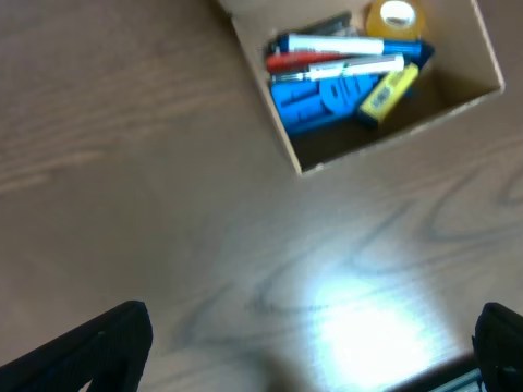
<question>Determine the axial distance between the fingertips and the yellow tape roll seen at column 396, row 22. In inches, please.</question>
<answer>13.0 inches in the pointing direction.</answer>
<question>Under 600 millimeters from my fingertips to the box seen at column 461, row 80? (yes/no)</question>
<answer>Yes</answer>
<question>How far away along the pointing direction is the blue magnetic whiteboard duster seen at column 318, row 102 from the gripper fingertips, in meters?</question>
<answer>0.295 meters more.</answer>
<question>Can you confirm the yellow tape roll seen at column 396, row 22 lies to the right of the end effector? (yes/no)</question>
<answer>Yes</answer>
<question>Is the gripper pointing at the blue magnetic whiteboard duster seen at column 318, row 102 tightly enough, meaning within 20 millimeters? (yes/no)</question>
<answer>Yes</answer>
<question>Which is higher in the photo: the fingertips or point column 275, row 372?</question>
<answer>In the photo, the fingertips appear higher than point column 275, row 372.</answer>
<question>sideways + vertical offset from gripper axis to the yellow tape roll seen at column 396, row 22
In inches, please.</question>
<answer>You'd move 3.5 inches to the right and 2.9 inches up.</answer>
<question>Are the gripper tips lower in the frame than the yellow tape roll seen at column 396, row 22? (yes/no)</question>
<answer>Yes.</answer>
